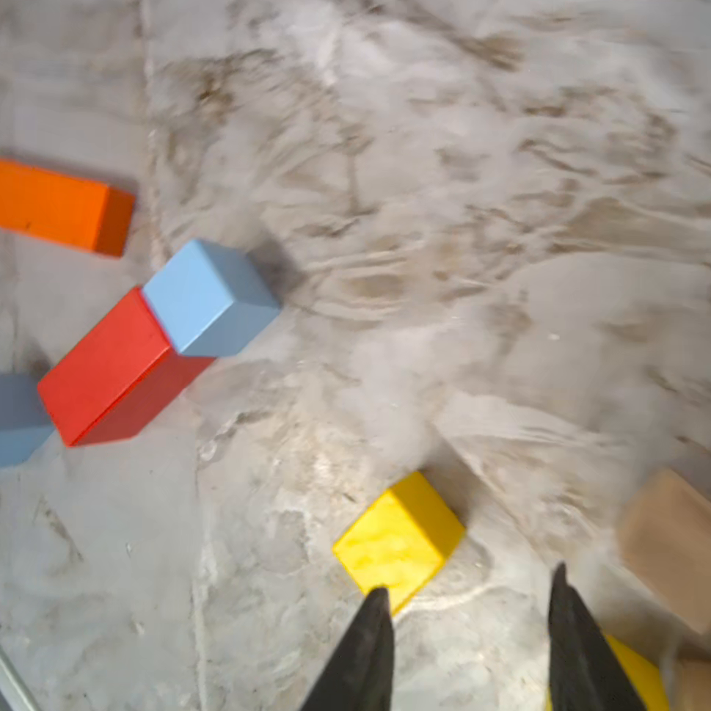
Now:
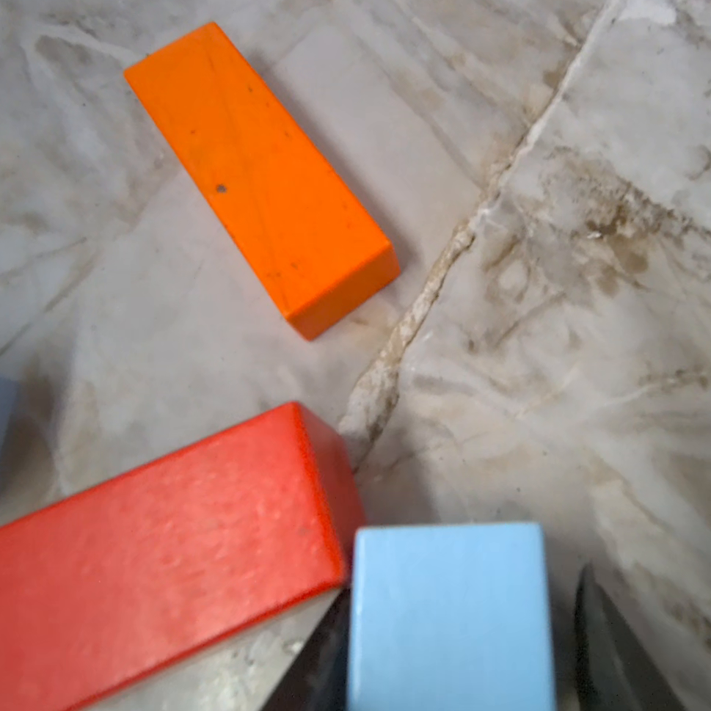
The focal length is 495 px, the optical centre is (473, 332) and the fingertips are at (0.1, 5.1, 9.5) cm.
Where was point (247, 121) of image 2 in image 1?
[17, 184]
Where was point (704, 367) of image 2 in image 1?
[279, 123]
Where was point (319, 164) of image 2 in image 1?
[58, 177]
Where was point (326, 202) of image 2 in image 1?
[73, 191]
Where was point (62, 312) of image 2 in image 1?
[21, 335]
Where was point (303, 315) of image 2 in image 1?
[103, 246]
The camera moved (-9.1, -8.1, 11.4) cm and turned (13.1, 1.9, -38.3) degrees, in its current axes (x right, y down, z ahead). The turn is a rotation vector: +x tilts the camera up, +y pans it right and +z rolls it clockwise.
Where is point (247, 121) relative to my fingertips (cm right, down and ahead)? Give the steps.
Same point in image 1: (17, 184)
Lens distortion: small, but non-square pixels can throw off triangulation
Depth ≈ 12.6 cm
Right of the camera ≈ -5.7 cm
Down from the camera ≈ -5.0 cm
Offset = (right, down, depth) - fingertips = (-5.7, -5.0, 12.6) - (0.1, 5.1, 9.5) = (-5.8, -10.1, 3.1) cm
Would closing now pinch that exact spot? no
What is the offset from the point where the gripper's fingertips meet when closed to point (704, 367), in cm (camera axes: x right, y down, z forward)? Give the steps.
Same point in image 1: (279, 123)
Lens distortion: small
Corrected for the turn = (279, 123) rotated by (-13.1, -1.9, 38.3) degrees = (403, 166)
Parallax in x = 403 - 704 = -301 px
Pixels from centre = 403 - 473 = -70 px
Depth = (focal length × move right - pixels from centre × move ahead) / parallax = (495 × (-9.1) - (-70) × 11.4) / (-301) = (-4504.5 - (-798)) / (-301) = -3706.5 / (-301) = 12.3 cm
Right of the camera = (x - centre x) × depth / focal length = (704 - 473) × 12.3 / 495 = 5.7 cm
Down from the camera = (y - centre y) × depth / focal length = (367 - 332) × 12.3 / 495 = 0.9 cm
Offset = (right, down, depth) - fingertips = (5.7, 0.9, 12.3) - (0.1, 5.1, 9.5) = (5.6, -4.2, 2.8) cm
Would closing now pinch that exact spot? no
